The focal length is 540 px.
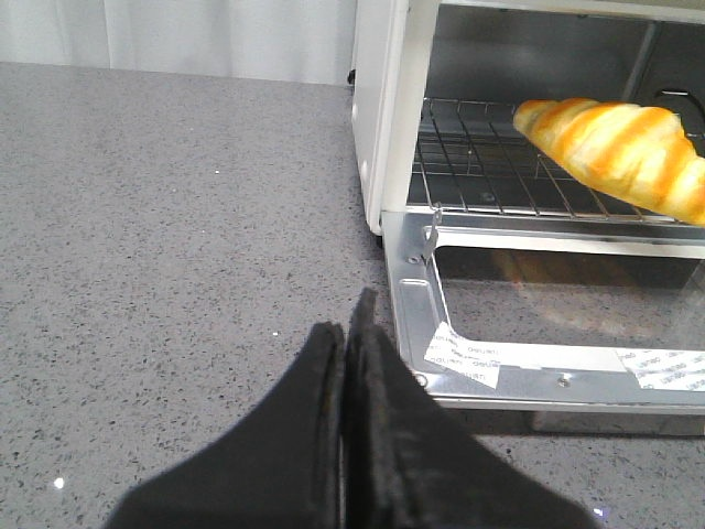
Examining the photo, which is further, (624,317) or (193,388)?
(624,317)

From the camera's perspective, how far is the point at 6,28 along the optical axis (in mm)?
674

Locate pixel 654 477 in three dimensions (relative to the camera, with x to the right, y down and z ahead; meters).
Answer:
(0.152, 0.120, 0.275)

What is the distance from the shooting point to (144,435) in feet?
0.89

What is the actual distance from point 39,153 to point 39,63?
0.27 meters

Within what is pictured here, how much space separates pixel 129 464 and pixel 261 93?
0.52 metres

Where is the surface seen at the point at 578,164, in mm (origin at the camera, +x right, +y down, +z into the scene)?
(150, -50, 363)

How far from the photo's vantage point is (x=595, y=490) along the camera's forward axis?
0.874ft

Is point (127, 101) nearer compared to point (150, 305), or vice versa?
point (150, 305)

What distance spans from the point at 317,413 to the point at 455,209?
335 mm

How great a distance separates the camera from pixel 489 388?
0.27m

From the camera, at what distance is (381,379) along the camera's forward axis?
9.1cm

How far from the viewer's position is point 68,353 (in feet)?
1.02

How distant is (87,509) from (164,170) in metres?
0.32

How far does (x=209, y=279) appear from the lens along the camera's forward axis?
14.71 inches

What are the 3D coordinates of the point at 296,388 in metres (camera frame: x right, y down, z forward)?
(-0.009, 0.024, 0.088)

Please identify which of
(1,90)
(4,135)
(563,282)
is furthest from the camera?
(1,90)

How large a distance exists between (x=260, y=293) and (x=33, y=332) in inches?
5.29

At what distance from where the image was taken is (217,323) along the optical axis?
0.34 m

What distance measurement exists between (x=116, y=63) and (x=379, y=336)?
715 mm

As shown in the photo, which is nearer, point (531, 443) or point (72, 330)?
point (531, 443)

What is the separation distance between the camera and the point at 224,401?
0.29 metres

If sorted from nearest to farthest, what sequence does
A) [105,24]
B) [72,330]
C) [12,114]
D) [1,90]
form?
[72,330] < [12,114] < [1,90] < [105,24]
